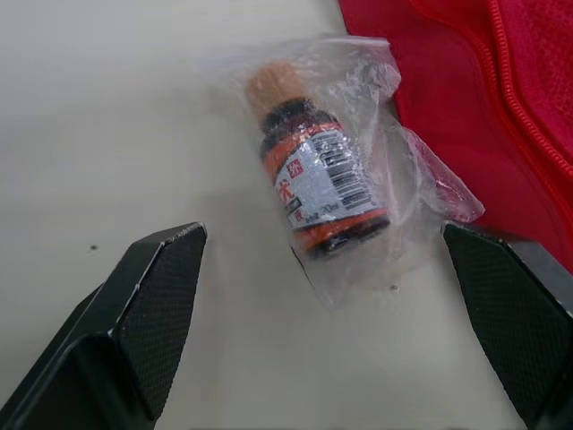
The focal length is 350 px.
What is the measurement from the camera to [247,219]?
10.8 centimetres

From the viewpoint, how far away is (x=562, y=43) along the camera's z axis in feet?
0.38

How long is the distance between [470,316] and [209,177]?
0.08 m

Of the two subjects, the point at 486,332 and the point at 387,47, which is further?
the point at 387,47

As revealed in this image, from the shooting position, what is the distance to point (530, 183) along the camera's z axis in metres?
0.10

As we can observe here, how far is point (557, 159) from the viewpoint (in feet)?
0.34

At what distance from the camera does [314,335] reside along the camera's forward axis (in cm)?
10.2

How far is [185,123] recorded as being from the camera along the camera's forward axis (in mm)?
115

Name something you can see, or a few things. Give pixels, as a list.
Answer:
- clear plastic bag (318,184)

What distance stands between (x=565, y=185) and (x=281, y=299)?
0.09m

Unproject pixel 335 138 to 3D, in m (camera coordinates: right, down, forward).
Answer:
(0.014, -0.023, 0.101)

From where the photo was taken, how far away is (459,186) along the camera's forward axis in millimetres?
110

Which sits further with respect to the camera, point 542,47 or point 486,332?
point 542,47

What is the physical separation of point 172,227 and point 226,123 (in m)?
0.04

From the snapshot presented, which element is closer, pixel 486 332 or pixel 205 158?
pixel 486 332

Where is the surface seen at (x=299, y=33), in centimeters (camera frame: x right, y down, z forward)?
(0.5, -7.0, 13.3)

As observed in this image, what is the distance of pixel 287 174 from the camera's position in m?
0.10
